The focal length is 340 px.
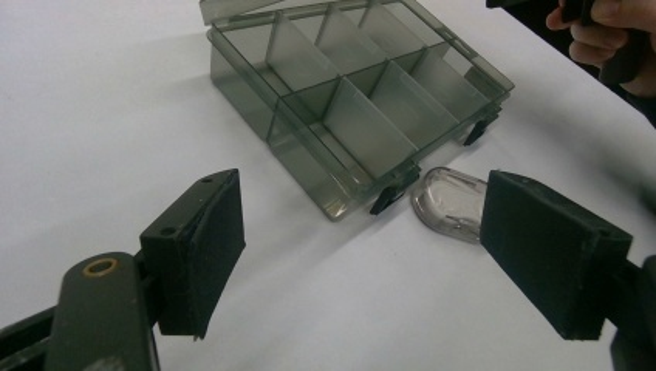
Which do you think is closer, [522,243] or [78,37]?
[522,243]

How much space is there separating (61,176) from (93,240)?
0.036 m

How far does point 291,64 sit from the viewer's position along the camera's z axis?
226 millimetres

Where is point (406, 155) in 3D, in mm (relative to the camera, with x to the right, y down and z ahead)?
(44, -17, 189)

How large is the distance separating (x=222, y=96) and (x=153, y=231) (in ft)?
0.549

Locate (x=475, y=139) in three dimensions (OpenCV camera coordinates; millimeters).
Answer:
(119, -37, 269)

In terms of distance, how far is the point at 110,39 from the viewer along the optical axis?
20.8 centimetres

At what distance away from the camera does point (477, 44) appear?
387mm

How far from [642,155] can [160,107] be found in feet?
1.582

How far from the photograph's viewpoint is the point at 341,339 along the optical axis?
0.157 metres

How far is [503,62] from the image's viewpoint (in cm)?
38.2

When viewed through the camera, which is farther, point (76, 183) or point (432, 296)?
point (432, 296)

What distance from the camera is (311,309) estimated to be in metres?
0.159

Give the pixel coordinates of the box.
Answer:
[361,115]

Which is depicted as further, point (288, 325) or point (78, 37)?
point (78, 37)

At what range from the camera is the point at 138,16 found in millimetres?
228

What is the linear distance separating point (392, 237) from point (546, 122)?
0.251 metres

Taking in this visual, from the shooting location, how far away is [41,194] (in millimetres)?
146
